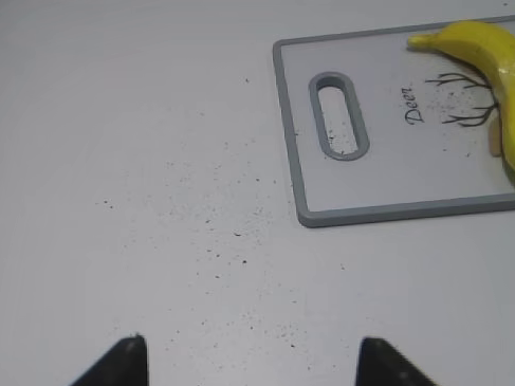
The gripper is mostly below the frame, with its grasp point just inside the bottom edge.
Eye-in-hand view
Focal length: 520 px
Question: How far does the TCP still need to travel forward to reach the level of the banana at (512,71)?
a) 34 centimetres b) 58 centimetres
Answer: a)

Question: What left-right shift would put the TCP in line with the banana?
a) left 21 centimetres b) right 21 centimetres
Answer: b)

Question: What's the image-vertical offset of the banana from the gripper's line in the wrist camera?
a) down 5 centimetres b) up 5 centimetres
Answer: b)

